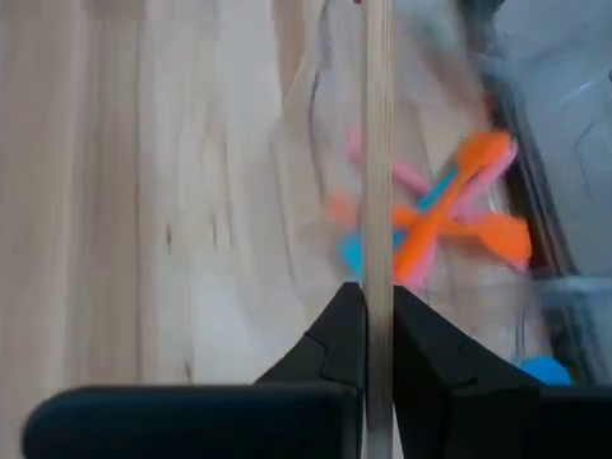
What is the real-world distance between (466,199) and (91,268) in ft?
0.892

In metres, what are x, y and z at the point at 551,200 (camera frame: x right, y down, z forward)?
(0.230, -0.027, 0.371)

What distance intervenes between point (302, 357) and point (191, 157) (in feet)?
0.743

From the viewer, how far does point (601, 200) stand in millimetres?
368

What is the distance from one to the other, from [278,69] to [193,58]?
0.063 m

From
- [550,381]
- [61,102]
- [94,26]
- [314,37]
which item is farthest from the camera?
[314,37]

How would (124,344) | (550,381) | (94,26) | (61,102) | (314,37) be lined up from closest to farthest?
(124,344), (61,102), (94,26), (550,381), (314,37)

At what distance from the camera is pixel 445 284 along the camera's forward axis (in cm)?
31.8

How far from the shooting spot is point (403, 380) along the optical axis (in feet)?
0.256

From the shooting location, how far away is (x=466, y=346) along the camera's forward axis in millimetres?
69

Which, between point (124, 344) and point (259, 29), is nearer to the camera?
point (124, 344)

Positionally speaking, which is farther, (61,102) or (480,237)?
(480,237)

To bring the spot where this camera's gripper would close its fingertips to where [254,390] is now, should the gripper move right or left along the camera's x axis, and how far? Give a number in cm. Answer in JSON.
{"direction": "left", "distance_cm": 2.3}

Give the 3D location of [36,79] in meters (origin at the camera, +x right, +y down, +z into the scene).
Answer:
(-0.153, -0.086, 0.248)

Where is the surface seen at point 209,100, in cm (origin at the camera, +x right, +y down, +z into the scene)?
(-6.5, -8.8, 28.9)

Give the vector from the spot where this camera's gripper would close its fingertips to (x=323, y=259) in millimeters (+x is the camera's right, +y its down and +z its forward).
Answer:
(-7, 1, 176)

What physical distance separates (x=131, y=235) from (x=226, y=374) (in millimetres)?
94

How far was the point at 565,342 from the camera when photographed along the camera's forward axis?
0.340 metres

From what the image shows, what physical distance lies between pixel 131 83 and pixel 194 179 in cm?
7.3

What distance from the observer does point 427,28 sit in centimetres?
41.4

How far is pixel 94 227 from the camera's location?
0.234 meters

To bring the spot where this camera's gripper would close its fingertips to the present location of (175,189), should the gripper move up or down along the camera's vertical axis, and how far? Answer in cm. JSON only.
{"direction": "up", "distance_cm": 4.4}

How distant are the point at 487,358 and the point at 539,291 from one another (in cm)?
34.4

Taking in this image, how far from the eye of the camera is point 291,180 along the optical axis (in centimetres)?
29.3

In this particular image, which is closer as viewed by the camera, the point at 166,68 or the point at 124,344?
the point at 124,344

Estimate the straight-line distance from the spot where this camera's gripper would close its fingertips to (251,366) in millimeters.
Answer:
155

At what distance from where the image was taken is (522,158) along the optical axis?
0.388 m
